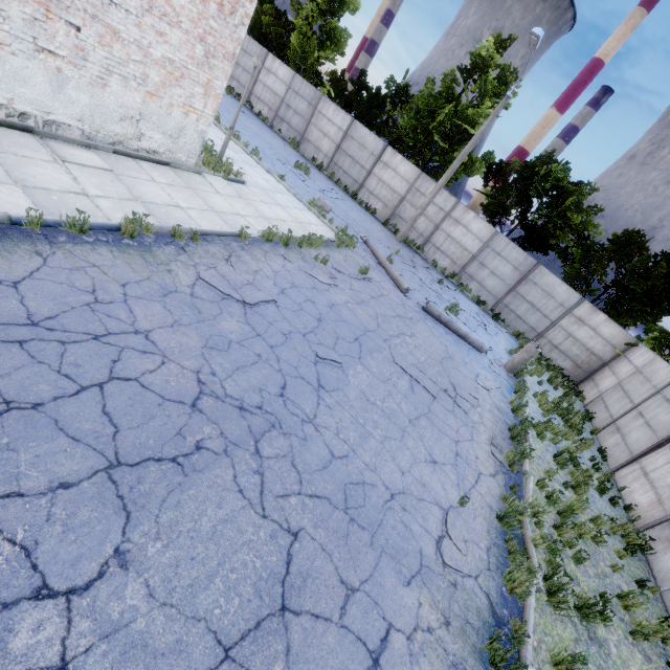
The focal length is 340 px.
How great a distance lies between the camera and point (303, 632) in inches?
126

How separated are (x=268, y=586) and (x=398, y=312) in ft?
29.5

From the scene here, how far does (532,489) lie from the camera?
770cm

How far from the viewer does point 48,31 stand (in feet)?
19.6

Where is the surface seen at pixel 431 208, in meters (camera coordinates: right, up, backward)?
(5.96, 7.77, -20.62)

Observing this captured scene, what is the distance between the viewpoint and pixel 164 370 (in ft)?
14.6

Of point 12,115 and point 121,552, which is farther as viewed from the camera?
point 12,115

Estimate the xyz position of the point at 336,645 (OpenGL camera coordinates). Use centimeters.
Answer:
(2, -304, -328)

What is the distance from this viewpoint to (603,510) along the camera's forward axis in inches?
357

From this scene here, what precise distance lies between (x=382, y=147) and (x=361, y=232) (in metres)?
8.33

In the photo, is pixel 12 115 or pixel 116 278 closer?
pixel 116 278

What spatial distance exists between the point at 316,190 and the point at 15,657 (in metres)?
18.4

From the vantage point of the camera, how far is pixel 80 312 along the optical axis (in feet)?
14.2

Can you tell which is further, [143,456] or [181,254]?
[181,254]

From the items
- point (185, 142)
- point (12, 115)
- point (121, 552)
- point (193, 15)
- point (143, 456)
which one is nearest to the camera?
point (121, 552)

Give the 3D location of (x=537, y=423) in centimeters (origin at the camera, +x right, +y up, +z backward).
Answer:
(629, -275, -1040)

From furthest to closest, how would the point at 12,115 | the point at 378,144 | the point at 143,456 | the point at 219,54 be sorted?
the point at 378,144
the point at 219,54
the point at 12,115
the point at 143,456

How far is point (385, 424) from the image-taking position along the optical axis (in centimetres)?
632

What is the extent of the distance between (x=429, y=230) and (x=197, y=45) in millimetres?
16035

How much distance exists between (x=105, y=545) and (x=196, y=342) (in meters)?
2.81

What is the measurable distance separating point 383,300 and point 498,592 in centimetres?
803

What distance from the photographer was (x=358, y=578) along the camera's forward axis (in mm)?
3885

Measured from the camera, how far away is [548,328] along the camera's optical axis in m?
19.0
